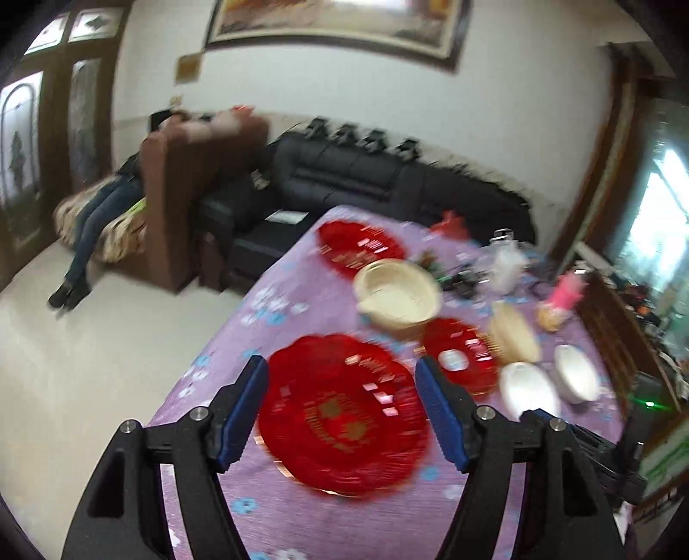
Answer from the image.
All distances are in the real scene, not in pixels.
the spot at pixel <525, 251> / the spot at pixel <372, 367> distance ... 1.29 m
estimated 3D distance, the spot at pixel <242, 267> to the spot at pixel <160, 396> ... 0.76 m
the spot at pixel <242, 267> depth estimate ... 1.29 m
camera depth of the spot at pixel <160, 396> ... 0.91 m
